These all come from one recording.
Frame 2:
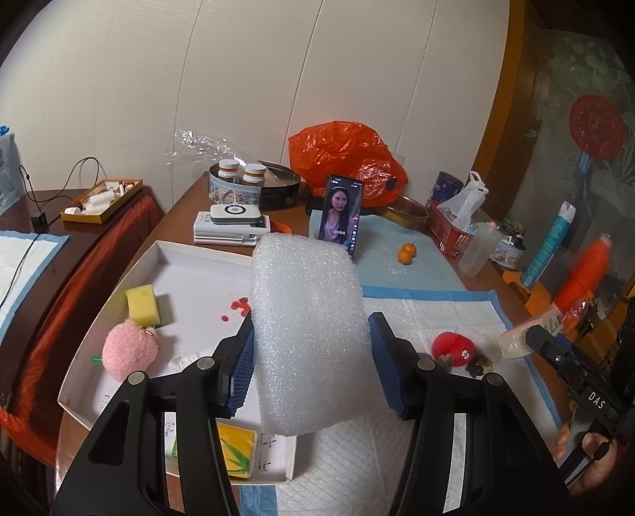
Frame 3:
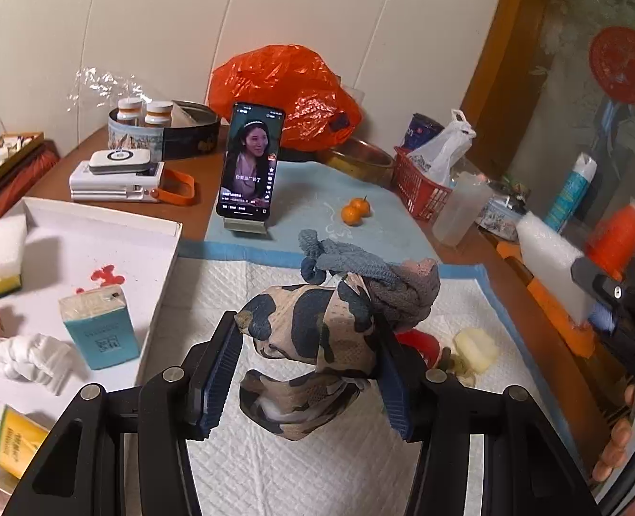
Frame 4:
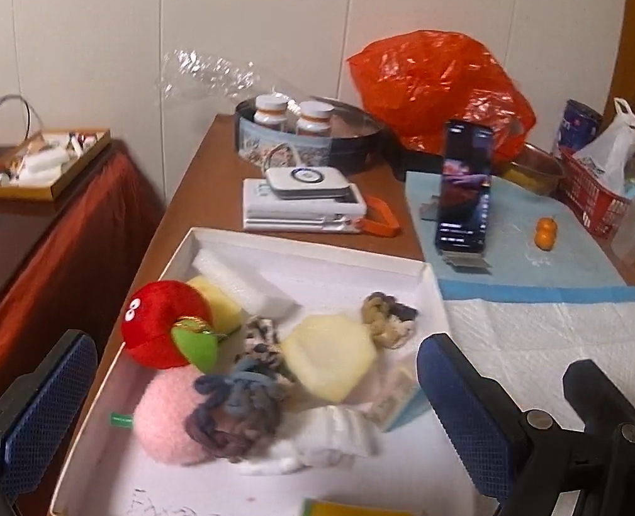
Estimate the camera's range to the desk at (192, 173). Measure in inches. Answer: 21.8
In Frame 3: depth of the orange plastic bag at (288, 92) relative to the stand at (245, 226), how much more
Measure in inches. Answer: 4.7
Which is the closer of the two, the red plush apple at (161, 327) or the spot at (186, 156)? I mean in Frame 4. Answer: red plush apple at (161, 327)
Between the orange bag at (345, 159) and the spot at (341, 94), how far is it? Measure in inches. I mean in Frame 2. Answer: 12.0
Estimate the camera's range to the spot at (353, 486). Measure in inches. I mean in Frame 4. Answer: 9.4
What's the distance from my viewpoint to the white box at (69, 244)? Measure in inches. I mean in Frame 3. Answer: 10.3
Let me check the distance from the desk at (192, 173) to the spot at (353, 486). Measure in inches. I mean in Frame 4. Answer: 18.8
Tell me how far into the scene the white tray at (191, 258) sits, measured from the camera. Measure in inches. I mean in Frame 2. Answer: 14.3
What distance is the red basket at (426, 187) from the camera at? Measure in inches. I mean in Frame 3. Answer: 22.2
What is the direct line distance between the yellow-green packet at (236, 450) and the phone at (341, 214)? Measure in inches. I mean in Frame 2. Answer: 16.0
